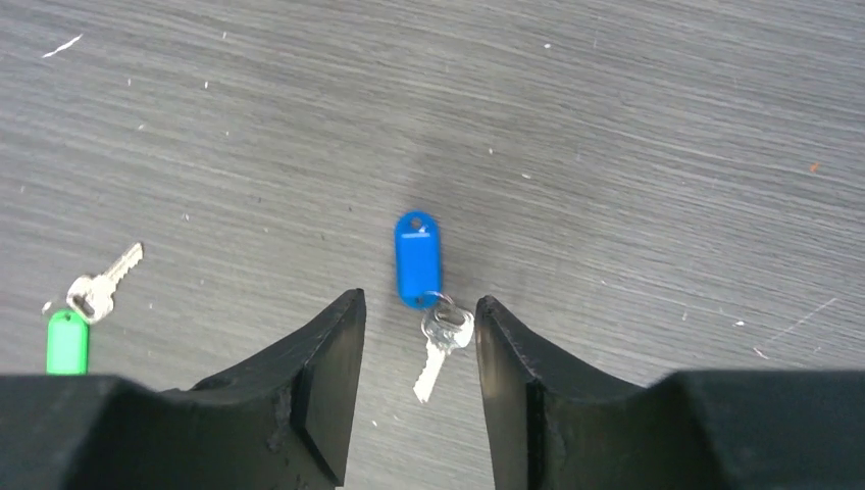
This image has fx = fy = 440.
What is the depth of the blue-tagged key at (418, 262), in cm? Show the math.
Real size ≈ 4.9 cm
Edge pixels: (416, 210), (420, 308)
Size in the image = √((420 − 416)² + (308 − 210)²) = 98 px
Depth = focal length × real size / size in the image = 440 × 4.9 / 98 = 22.0 cm
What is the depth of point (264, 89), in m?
0.227
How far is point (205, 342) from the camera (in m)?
0.236
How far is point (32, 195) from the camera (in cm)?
24.0
